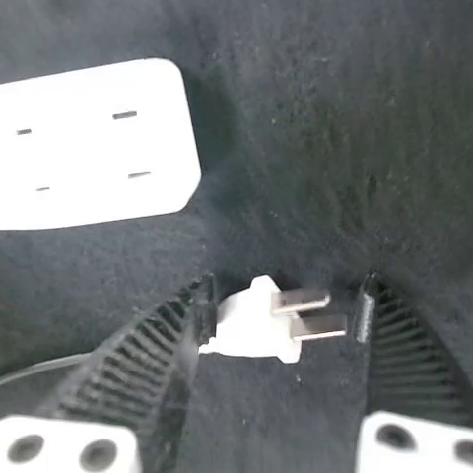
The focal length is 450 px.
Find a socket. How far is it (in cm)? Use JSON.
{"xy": [68, 143], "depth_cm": 9.0}
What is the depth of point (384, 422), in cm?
7.8
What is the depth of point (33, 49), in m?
0.100
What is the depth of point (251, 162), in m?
0.107
